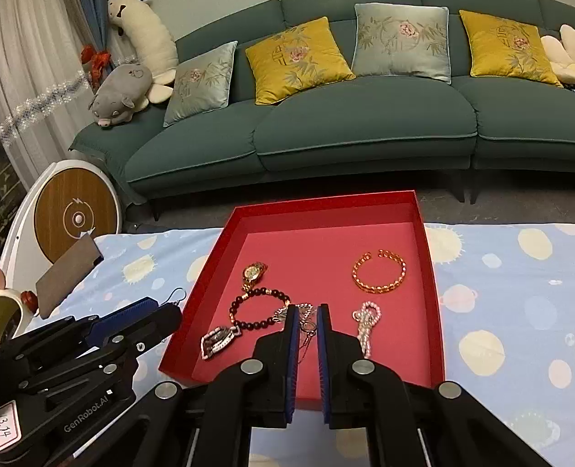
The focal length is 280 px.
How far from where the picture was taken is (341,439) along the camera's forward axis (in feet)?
0.58

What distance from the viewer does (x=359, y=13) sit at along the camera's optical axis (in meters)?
0.95

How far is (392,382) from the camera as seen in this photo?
0.07m

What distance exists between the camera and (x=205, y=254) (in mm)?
408

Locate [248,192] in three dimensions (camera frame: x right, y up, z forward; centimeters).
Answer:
(-18.7, 19.3, 132.5)

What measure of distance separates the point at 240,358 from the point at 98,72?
185.0 centimetres

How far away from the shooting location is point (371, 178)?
1129 millimetres

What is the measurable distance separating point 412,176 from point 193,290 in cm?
104.0

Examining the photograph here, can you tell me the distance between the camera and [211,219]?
1.26m

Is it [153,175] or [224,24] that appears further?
[224,24]

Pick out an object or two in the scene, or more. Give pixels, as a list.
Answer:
- wire hook [175,296]

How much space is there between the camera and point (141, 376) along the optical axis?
271 mm

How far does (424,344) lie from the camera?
0.22 m

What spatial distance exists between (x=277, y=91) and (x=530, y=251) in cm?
106.2

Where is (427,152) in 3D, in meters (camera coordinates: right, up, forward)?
(0.405, 0.241, 0.726)

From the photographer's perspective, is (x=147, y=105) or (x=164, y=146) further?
(x=147, y=105)

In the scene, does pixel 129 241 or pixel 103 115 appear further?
pixel 103 115

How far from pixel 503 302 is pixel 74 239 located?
4.415ft
